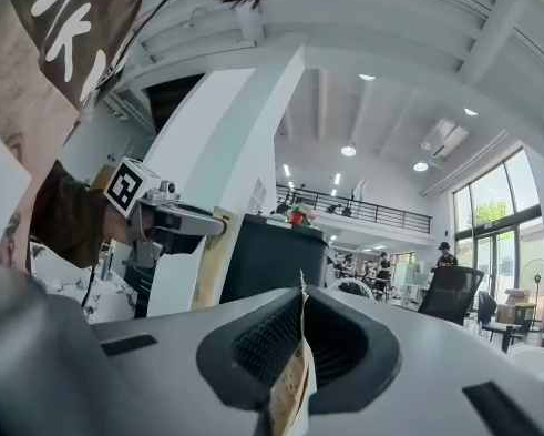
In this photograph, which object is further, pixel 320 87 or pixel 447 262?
pixel 320 87

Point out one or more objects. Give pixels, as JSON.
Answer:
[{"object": "tan printed pack", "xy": [291, 387]}]

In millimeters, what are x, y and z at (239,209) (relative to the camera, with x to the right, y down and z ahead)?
(-155, -42, 813)

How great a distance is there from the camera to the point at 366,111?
424.3 cm

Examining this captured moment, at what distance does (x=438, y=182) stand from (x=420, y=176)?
0.996 meters

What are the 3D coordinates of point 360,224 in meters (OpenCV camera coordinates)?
(3.308, 0.291, 5.727)

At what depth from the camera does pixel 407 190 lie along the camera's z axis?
5321 mm

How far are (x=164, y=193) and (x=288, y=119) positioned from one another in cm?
674.6

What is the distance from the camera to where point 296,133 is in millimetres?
6746

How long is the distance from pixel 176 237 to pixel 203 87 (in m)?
1.668

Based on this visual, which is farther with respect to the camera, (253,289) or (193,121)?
(193,121)

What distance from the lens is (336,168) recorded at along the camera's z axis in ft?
20.460

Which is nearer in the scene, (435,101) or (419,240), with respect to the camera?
(435,101)

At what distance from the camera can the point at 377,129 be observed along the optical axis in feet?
15.248

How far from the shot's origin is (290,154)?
6856 mm

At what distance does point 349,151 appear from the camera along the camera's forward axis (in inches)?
202.38

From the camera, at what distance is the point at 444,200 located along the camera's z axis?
414.9 cm

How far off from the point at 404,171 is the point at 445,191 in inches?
73.25
